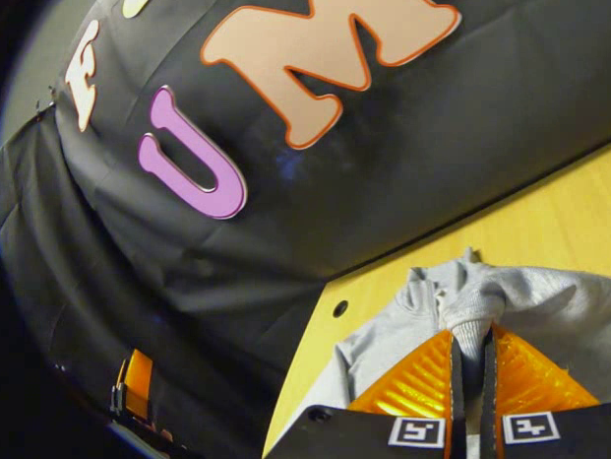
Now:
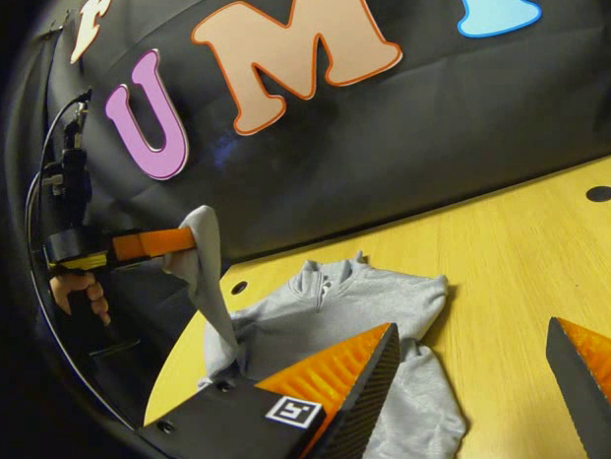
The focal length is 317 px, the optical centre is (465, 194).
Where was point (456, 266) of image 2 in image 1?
[590, 248]
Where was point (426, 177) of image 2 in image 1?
[527, 148]
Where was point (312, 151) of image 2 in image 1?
[386, 144]
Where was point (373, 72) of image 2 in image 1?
[432, 41]
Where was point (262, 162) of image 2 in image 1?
[331, 171]
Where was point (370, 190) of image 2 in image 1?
[466, 175]
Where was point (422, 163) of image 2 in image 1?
[519, 132]
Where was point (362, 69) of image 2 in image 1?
[418, 41]
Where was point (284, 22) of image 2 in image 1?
[305, 12]
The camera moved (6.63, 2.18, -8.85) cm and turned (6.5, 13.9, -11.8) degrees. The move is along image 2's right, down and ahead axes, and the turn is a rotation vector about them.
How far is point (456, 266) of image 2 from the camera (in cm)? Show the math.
In image 1: (590, 248)
Lens distortion: too large to triangulate
Depth ≈ 50.5 cm
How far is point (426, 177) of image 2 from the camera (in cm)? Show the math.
In image 1: (527, 148)
Lens distortion: too large to triangulate
Depth ≈ 66.3 cm
